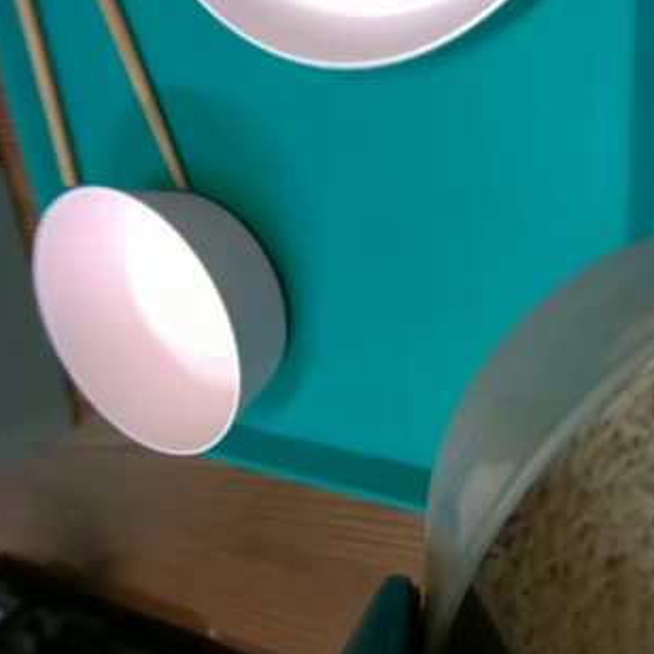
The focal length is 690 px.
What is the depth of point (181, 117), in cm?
29.4
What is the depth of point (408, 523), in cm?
32.9
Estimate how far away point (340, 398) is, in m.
0.315
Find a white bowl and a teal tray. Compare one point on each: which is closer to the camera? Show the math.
White bowl: pixel (160, 298), depth ≈ 32.7 cm
Teal tray: pixel (434, 181), depth ≈ 25.1 cm
Comparison: 25.1 < 32.7
Answer: teal tray
